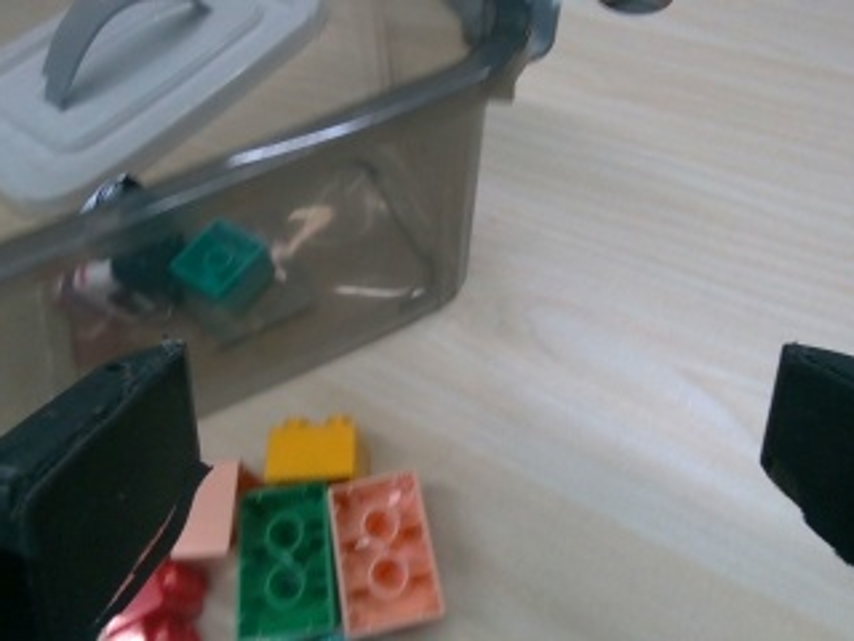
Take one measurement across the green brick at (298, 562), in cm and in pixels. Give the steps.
Actual span ≈ 3.1 cm
Edges: (241, 562), (332, 562)
Span in pixels = 332 − 241 = 91 px
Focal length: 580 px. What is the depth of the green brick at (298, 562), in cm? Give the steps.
Depth = focal length × actual span ÷ span in pixels = 580 × 3.1 ÷ 91 = 19.8 cm
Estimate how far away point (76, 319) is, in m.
0.16
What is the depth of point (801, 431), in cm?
7.9
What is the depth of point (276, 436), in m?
0.20
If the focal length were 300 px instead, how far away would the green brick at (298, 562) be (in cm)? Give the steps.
Depth = focal length × actual span ÷ span in pixels = 300 × 3.1 ÷ 91 = 10.2 cm
